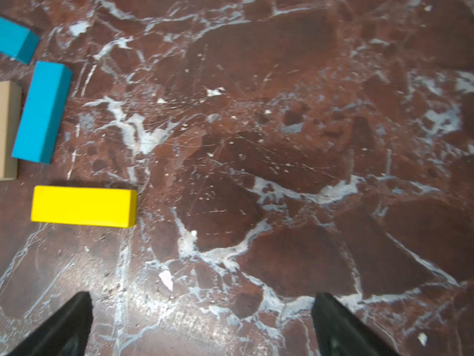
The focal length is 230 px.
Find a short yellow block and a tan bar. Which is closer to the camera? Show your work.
Short yellow block: at (61, 204), depth ≈ 20.7 cm
Tan bar: at (1, 94), depth ≈ 23.0 cm
Depths: 20.7 < 23.0
Closer: short yellow block
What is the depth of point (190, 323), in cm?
19.6
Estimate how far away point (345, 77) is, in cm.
20.5
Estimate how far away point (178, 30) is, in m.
0.230
